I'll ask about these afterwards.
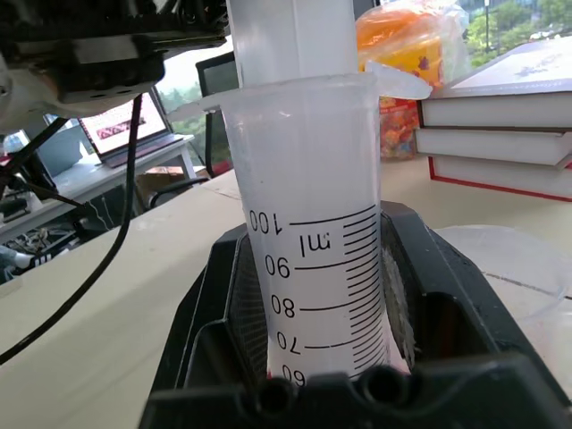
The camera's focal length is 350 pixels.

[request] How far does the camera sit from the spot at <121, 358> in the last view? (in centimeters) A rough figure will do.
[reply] Close to 28 cm.
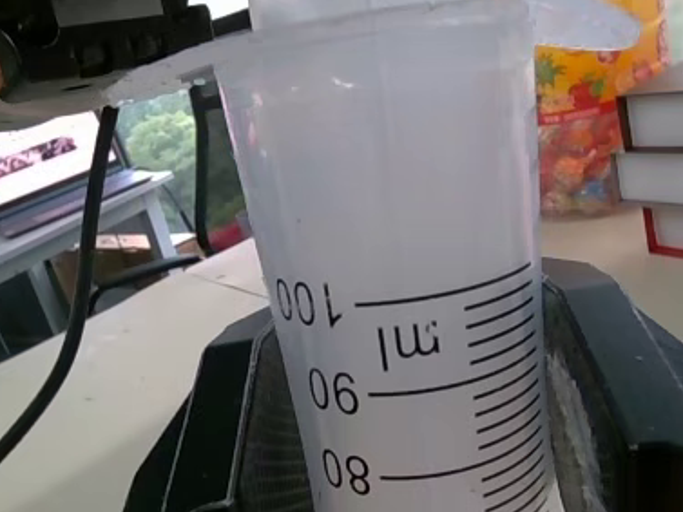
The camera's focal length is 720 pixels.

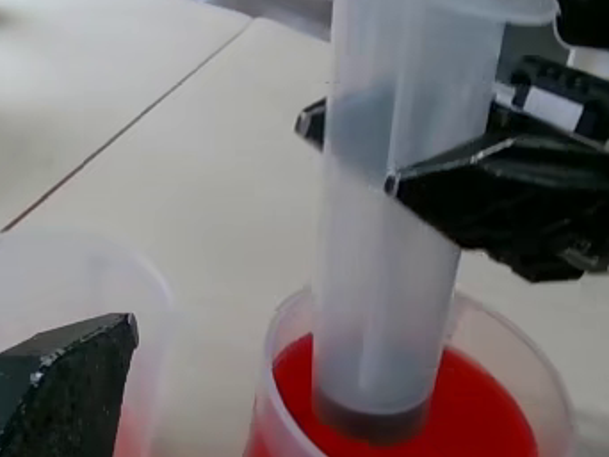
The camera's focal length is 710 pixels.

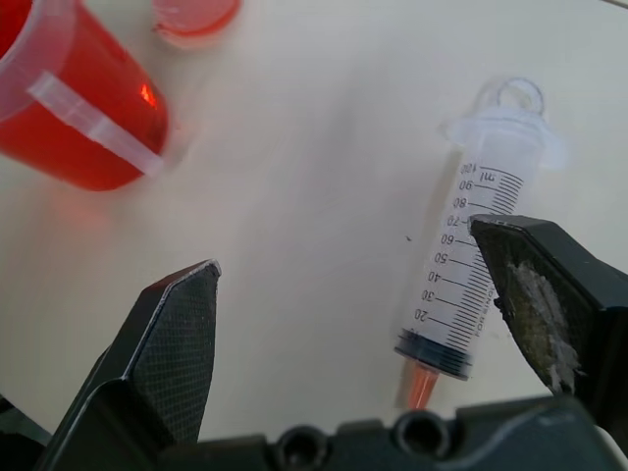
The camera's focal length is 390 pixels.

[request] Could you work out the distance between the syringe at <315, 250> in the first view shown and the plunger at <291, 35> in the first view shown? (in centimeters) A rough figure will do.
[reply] 4 cm
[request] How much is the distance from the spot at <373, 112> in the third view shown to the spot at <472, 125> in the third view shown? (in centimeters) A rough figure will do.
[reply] My estimate is 2 cm.
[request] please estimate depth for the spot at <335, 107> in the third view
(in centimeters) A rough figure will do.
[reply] Looks like 16 cm.
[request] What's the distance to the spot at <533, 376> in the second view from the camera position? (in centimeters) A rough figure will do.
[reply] Roughly 8 cm.
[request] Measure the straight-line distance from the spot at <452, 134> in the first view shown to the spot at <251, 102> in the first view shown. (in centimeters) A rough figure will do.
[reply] Close to 34 cm.
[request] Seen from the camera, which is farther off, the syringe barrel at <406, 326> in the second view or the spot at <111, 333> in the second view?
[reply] That's the spot at <111, 333> in the second view.
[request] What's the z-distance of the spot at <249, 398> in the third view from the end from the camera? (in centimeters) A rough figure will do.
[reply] 7 cm.
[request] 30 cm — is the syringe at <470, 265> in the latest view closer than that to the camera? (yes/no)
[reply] Yes.
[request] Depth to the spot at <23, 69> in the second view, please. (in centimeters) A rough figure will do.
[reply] Approximately 12 cm.
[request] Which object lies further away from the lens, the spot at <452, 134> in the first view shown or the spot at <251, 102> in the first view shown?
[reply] That would be the spot at <452, 134> in the first view shown.
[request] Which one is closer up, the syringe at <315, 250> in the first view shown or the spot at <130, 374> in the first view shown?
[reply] The syringe at <315, 250> in the first view shown is the nearer one.
